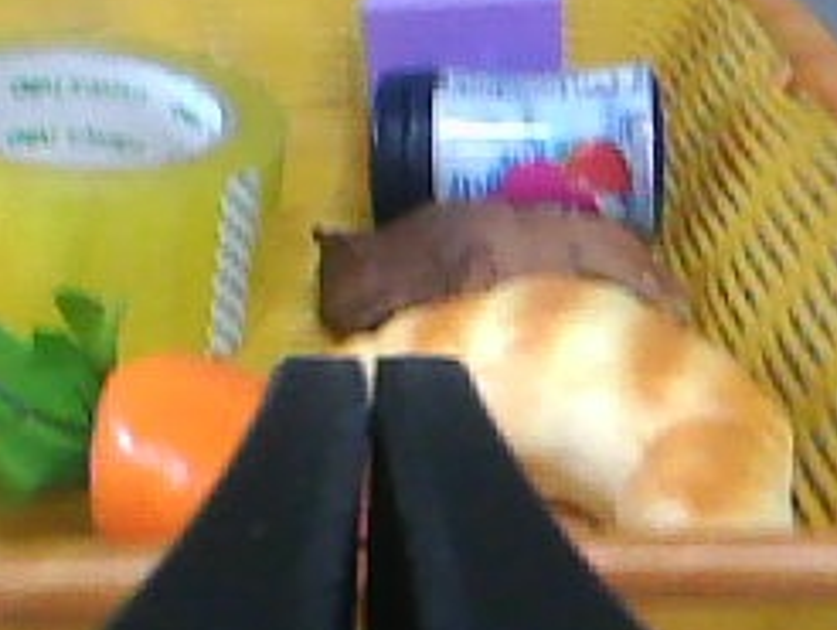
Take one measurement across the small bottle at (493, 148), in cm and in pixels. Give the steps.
Actual size ≈ 7.8 cm
Endpoints: (372, 148), (661, 148)
Size in the image = 661 − 372 = 289 px
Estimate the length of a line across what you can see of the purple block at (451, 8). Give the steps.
Actual size ≈ 5.7 cm
Endpoints: (361, 14), (558, 3)
Size in the image = √((558 − 361)² + (14 − 3)²) = 197 px
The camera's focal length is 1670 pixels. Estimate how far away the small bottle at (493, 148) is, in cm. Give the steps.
Depth = focal length × actual size / size in the image = 1670 × 7.8 / 289 = 45.1 cm
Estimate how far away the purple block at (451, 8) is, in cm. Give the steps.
Depth = focal length × actual size / size in the image = 1670 × 5.7 / 197 = 48.3 cm
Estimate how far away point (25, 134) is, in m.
0.46
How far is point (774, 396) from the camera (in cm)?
35.6
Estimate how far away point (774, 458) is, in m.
0.30
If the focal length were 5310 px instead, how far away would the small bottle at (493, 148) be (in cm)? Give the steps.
Depth = focal length × actual size / size in the image = 5310 × 7.8 / 289 = 143.3 cm
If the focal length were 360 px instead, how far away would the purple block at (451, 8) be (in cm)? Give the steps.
Depth = focal length × actual size / size in the image = 360 × 5.7 / 197 = 10.4 cm
